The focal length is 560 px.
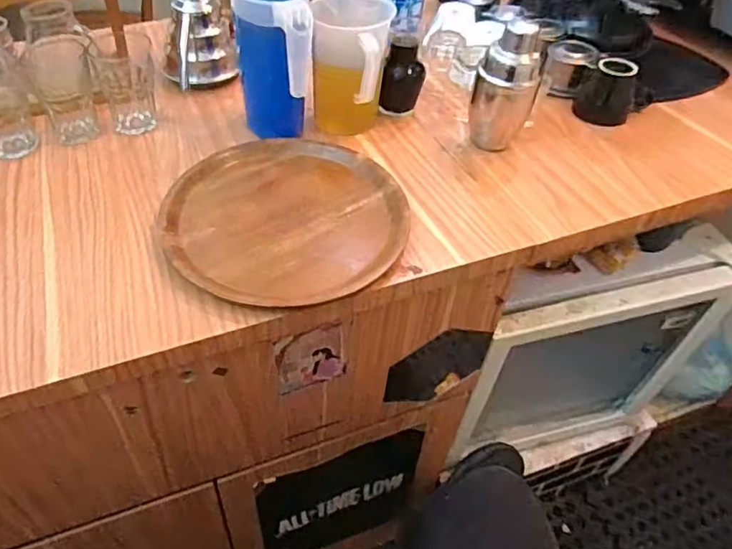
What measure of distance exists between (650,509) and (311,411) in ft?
3.558

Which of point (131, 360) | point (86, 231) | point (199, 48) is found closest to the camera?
point (131, 360)

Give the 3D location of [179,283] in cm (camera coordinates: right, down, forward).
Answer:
(-20.5, 0.9, 58.9)

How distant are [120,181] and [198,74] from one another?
0.262 m

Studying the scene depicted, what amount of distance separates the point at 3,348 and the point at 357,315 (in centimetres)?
36.7

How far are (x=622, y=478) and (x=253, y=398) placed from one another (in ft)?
3.830

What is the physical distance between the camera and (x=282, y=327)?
0.599 m

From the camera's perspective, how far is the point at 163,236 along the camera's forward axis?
0.623 m

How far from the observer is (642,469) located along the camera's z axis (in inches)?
59.85

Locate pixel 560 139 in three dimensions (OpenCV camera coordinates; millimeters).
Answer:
(272, -198, 840)

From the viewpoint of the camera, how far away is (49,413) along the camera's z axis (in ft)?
1.750

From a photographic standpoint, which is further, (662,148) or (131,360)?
(662,148)

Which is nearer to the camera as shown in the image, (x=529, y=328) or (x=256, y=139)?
(x=256, y=139)

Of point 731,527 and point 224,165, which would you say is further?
point 731,527

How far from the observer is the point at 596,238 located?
0.723 m

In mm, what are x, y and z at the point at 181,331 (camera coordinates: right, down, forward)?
(-190, 58, 554)

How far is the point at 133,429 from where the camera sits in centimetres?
62.2

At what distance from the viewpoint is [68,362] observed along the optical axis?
51.5 cm

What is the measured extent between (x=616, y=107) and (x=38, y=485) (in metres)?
0.921

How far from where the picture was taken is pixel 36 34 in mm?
800

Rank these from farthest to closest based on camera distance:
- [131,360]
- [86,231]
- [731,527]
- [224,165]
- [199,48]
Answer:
[731,527]
[199,48]
[224,165]
[86,231]
[131,360]

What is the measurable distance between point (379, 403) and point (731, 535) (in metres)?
1.108

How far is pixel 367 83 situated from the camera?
0.705 m
